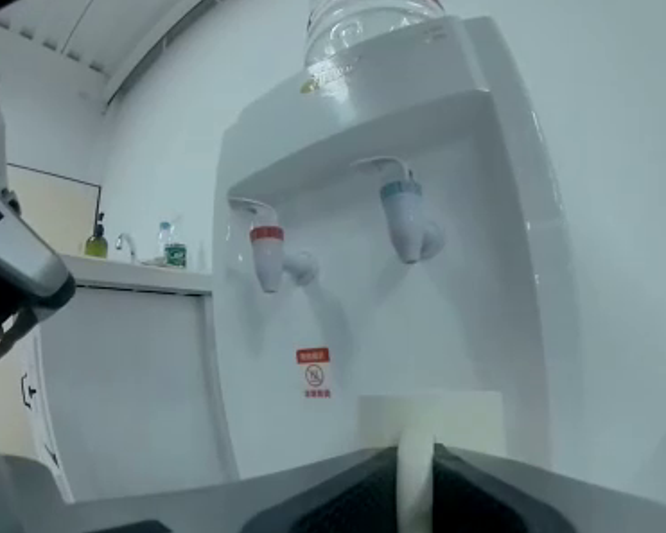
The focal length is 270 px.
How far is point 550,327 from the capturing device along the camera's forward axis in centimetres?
12.0

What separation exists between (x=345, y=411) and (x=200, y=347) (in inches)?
25.11

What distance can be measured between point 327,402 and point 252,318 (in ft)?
0.35

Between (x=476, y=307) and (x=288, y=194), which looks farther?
(x=288, y=194)

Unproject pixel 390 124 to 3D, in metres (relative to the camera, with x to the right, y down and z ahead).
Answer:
(0.037, -0.105, 0.190)

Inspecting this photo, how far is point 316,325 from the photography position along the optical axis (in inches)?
9.12

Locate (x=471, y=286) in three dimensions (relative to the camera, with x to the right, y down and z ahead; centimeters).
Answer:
(9.0, 1.1, 16.2)

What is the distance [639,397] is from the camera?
0.22m

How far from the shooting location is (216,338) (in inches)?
10.29

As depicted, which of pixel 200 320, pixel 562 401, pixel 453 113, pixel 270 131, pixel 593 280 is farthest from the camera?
pixel 200 320

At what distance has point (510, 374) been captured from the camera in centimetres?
13.6

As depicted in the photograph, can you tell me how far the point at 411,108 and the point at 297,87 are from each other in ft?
0.42

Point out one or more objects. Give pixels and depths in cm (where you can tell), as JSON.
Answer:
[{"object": "blue tap", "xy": [411, 219], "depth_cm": 15.4}, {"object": "cup", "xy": [417, 472]}, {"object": "red tap", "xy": [268, 252], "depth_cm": 20.9}]

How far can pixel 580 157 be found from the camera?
354 mm

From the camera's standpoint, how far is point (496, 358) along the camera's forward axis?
144 mm

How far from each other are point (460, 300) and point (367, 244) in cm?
8.6

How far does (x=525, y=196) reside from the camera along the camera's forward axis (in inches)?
5.38

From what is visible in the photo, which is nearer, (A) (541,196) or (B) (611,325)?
(A) (541,196)
